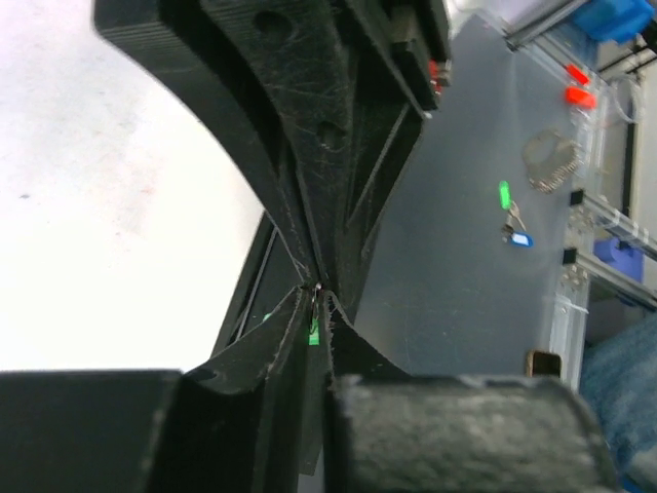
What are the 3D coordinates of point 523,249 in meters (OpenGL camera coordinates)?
(0.331, 0.003, -0.677)

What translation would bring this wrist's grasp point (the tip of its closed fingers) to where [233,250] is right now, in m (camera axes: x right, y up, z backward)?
(-0.101, 0.018, -0.314)

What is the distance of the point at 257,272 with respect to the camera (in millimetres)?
474

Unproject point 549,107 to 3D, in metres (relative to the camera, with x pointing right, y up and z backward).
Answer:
(0.427, 0.274, -0.763)

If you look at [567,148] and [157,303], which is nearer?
[157,303]

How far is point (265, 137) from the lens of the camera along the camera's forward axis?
0.377 ft

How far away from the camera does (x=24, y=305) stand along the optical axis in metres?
0.370

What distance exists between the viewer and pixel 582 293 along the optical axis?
725mm

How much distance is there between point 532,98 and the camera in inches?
29.27

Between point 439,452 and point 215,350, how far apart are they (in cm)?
44.1

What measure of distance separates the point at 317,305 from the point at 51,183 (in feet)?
1.265

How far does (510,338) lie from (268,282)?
0.408 m

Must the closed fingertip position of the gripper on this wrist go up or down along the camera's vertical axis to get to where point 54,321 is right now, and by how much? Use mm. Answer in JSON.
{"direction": "down", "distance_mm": 50}

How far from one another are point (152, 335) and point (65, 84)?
0.893ft

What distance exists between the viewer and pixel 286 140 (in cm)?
12.1

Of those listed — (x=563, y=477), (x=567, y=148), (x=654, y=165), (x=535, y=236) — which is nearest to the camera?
(x=563, y=477)

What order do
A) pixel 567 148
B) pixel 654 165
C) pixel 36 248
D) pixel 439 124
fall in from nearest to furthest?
pixel 36 248 → pixel 439 124 → pixel 567 148 → pixel 654 165

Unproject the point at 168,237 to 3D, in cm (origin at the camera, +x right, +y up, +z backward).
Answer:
(-17.0, 1.4, -43.3)

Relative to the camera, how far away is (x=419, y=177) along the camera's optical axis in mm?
599

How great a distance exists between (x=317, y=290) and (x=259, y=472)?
0.086m

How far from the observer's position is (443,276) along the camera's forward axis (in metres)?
0.594

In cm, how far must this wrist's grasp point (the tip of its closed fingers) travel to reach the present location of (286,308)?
3.0

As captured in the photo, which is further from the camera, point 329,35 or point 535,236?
point 535,236

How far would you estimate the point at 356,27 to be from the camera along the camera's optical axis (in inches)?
3.49

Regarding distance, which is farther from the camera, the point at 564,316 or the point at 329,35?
the point at 564,316

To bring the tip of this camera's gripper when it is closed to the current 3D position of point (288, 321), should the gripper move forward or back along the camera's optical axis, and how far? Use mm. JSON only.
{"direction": "back", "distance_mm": 42}

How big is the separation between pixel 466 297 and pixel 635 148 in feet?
8.132
